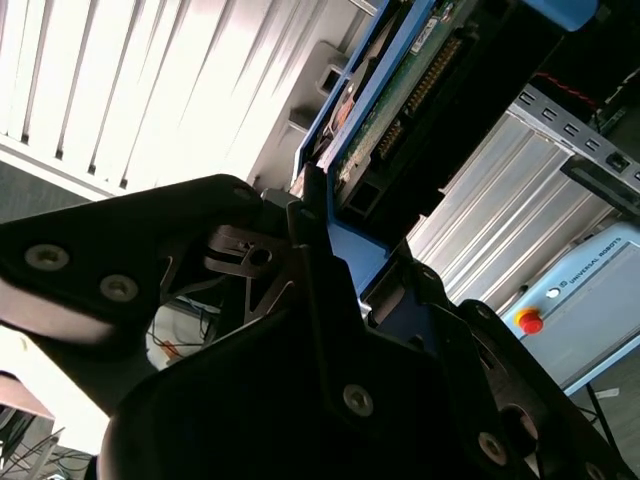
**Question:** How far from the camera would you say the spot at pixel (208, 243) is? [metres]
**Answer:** 0.102 m

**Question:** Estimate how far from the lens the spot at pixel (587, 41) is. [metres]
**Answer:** 0.391 m

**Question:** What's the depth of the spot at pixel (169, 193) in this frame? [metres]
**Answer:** 0.095 m

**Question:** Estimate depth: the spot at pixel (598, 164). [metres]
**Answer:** 0.300 m

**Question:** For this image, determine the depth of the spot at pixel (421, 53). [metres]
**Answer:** 0.121 m

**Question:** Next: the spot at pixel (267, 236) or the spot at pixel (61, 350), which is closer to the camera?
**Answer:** the spot at pixel (61, 350)

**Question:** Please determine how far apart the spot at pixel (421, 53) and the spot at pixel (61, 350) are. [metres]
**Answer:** 0.120 m

